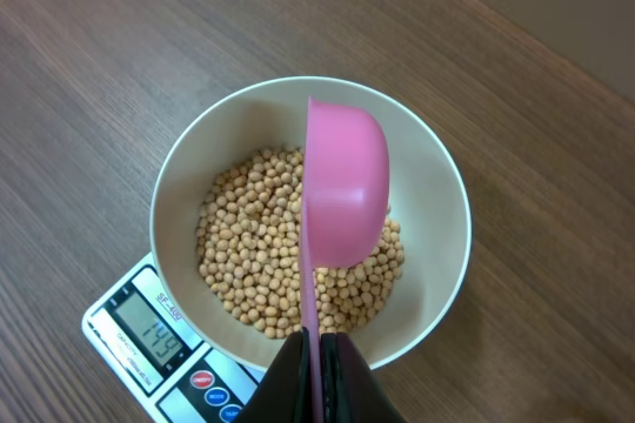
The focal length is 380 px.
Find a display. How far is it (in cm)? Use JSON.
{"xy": [145, 323], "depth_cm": 25.2}
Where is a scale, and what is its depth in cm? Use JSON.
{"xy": [189, 385], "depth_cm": 24.0}
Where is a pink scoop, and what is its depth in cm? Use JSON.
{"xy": [346, 160], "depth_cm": 13.2}
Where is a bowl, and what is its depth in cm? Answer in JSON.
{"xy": [255, 121], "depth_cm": 24.0}
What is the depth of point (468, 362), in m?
0.273
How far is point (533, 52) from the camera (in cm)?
38.7
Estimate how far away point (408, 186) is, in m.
0.245
